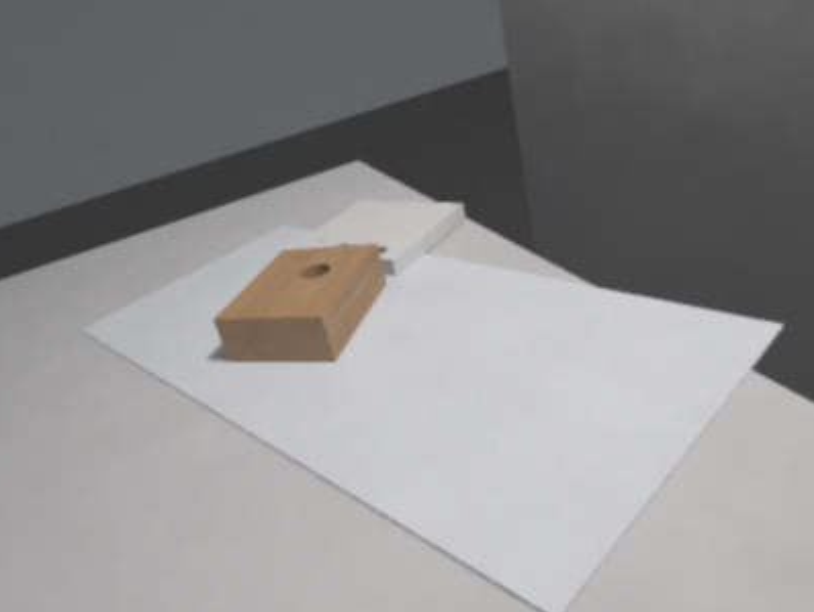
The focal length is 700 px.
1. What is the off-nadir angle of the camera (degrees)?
62
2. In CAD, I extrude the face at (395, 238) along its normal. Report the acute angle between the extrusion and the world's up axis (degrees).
1
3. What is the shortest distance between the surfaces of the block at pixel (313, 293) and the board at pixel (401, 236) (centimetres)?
1.5
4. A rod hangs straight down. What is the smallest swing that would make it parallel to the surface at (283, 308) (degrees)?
88
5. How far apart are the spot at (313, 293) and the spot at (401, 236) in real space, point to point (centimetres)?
16.6
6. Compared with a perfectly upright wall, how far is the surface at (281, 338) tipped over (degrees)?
0
